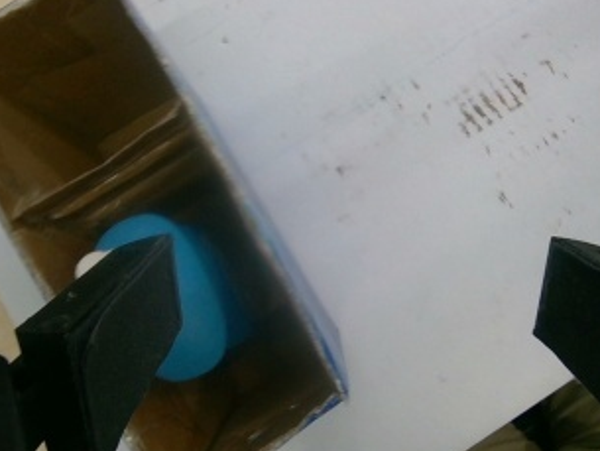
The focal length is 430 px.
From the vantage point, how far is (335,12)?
1.258ft

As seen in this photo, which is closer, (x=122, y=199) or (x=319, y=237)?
(x=122, y=199)

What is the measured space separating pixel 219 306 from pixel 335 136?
0.703ft

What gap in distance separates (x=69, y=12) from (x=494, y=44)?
33.8cm

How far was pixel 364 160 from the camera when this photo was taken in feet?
1.22

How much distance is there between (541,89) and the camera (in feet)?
1.23

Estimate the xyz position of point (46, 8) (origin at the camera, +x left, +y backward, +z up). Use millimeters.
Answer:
(133, -227, 114)

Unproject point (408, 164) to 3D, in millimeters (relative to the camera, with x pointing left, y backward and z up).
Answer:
(-95, -370, 53)

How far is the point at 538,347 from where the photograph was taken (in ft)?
1.17

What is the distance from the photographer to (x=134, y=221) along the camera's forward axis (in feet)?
0.69

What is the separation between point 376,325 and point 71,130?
0.29m

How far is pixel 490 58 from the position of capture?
0.38 meters

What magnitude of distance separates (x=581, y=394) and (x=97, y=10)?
2.026 ft

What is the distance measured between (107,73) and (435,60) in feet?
0.89

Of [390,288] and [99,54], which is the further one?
[390,288]

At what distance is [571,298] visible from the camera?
0.08 m

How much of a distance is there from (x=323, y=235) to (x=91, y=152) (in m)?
0.20

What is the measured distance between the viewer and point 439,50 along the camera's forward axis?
0.38 m

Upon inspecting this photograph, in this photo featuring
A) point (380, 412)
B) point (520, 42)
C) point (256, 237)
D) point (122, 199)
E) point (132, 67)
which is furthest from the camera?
point (520, 42)

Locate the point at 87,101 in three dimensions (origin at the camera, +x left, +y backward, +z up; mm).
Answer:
(154, -313, 90)

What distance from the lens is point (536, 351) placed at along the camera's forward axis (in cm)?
35.6

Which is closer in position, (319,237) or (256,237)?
(256,237)

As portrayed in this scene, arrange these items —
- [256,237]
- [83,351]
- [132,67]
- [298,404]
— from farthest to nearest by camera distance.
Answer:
[132,67]
[298,404]
[256,237]
[83,351]
